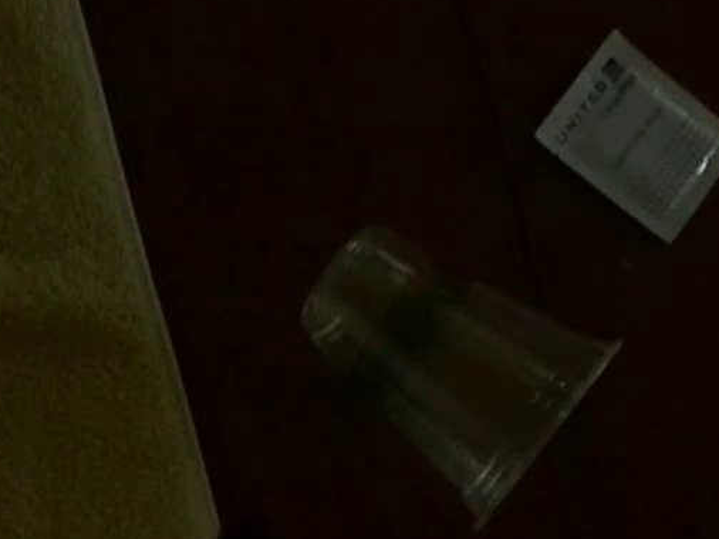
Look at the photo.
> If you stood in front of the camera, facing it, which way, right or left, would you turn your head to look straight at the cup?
left
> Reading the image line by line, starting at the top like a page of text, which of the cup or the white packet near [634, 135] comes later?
the cup
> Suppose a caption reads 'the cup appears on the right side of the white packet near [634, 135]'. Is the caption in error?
yes
